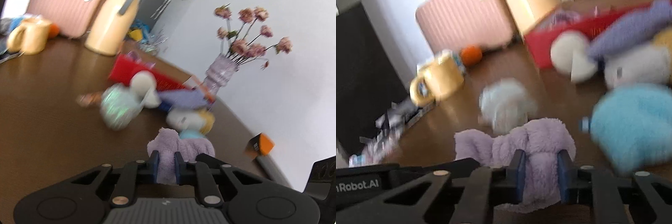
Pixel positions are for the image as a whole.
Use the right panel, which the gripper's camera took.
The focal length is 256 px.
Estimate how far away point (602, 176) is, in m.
0.097
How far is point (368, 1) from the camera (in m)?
3.241
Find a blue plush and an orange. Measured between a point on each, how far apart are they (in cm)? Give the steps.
Blue plush: at (639, 123), depth ≈ 19.3 cm
Orange: at (471, 55), depth ≈ 69.6 cm
Gap across the image ≈ 30.6 cm
Depth gap = 69.6 - 19.3 = 50.3 cm
Total distance = √(gap across the image² + depth gap²) = √(30.6² + 50.3²) = 58.9 cm
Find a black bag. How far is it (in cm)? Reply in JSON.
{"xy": [342, 75], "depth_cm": 48.5}
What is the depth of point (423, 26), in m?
0.748
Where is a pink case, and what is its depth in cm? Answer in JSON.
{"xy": [465, 13], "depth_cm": 70.6}
